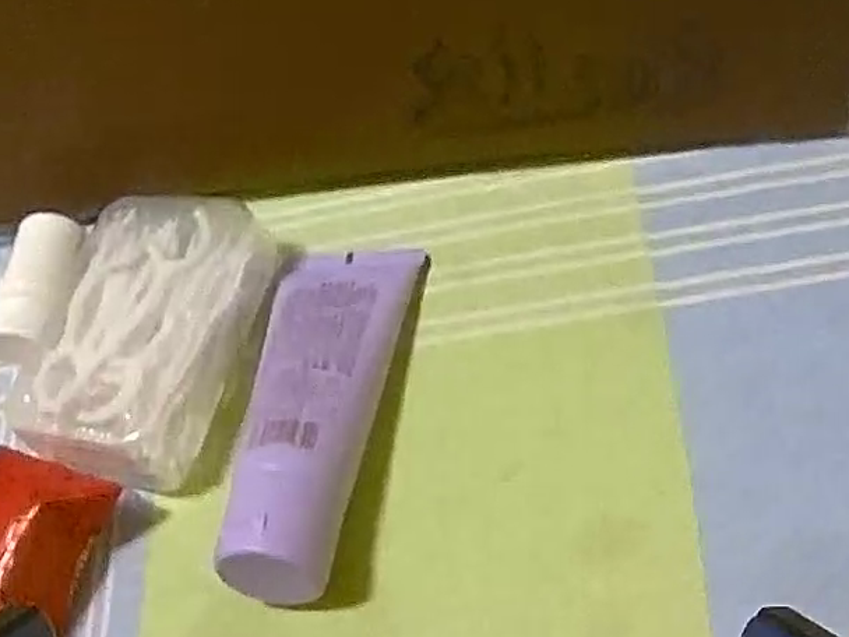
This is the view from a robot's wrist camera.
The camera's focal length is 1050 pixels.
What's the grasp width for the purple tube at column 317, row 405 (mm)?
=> 34mm.
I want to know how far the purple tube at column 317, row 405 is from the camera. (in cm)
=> 26.6cm.
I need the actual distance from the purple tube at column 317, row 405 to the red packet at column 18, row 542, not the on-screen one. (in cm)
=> 8.8cm.
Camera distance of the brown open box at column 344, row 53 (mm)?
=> 280mm.
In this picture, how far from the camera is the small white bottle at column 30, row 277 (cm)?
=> 32.1cm.
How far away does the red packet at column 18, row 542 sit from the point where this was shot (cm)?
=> 26.3cm.
